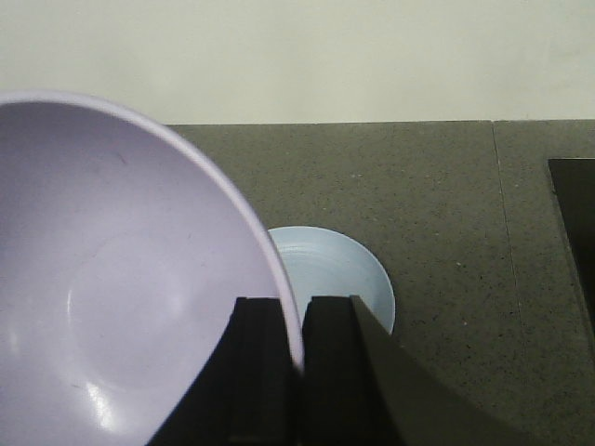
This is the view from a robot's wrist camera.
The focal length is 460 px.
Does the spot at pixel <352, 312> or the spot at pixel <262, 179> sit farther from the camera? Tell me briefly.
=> The spot at pixel <262, 179> is the farther one.
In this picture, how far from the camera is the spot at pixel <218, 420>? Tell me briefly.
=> 2.9 inches from the camera.
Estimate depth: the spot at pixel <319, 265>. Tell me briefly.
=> 19.7 inches.
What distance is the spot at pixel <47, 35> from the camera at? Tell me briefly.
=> About 31.0 inches from the camera.
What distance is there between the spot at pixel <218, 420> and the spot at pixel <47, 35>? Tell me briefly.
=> I get 35.0 inches.
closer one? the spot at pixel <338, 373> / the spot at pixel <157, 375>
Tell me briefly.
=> The spot at pixel <338, 373> is closest.
